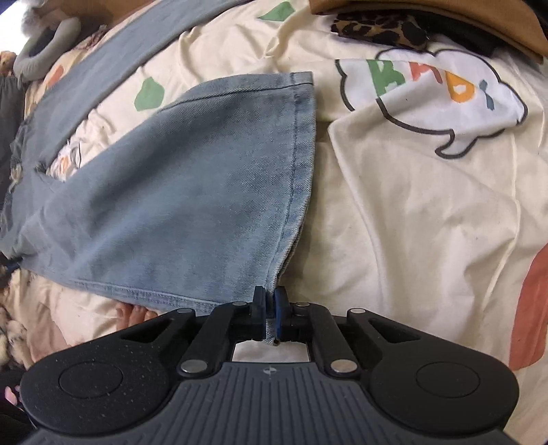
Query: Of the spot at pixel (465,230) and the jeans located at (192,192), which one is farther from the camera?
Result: the jeans located at (192,192)
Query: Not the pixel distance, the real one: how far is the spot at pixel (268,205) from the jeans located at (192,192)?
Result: about 68 mm
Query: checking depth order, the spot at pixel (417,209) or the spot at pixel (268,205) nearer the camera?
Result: the spot at pixel (417,209)
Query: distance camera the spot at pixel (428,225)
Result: about 142 mm
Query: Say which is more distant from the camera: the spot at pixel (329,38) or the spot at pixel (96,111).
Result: the spot at pixel (96,111)
